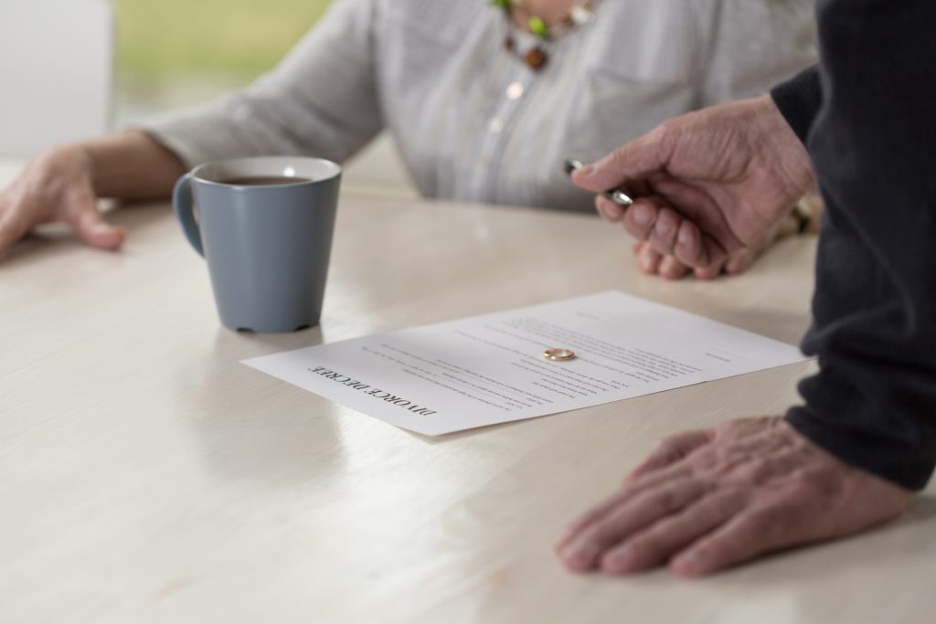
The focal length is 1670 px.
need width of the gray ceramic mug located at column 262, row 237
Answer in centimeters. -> 9 cm
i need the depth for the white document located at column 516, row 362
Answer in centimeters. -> 99 cm
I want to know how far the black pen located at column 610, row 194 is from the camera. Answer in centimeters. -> 113 cm
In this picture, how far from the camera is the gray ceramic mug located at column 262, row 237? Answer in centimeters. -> 102 cm
